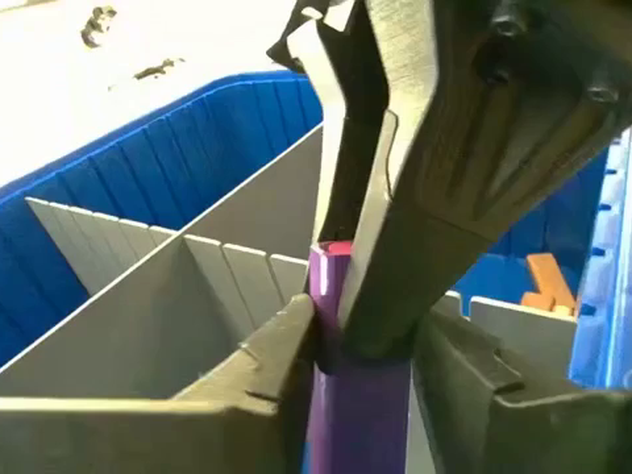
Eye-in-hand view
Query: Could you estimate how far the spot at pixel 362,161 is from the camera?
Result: around 11.1cm
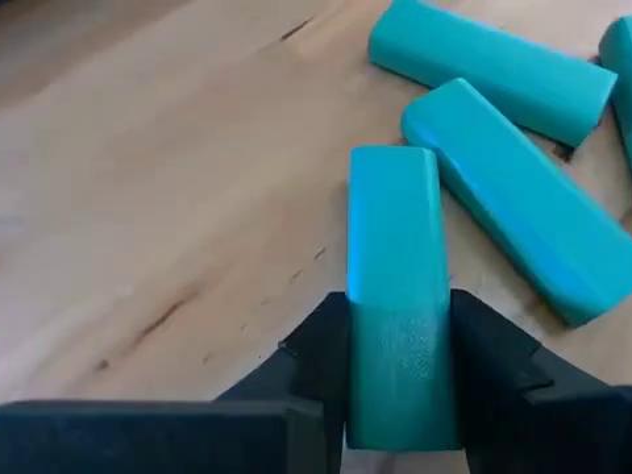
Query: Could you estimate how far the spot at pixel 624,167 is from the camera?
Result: around 11.4cm
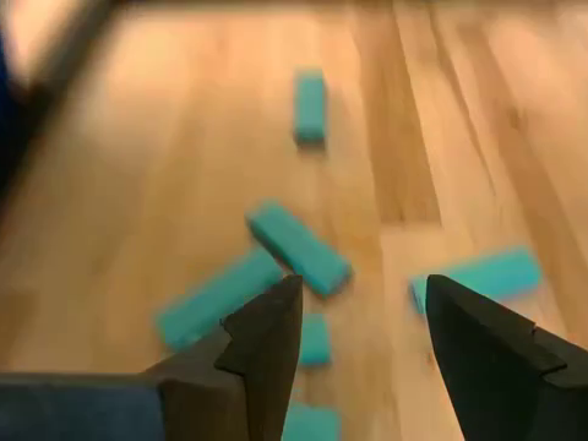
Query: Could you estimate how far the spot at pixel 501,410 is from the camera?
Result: around 6.6cm
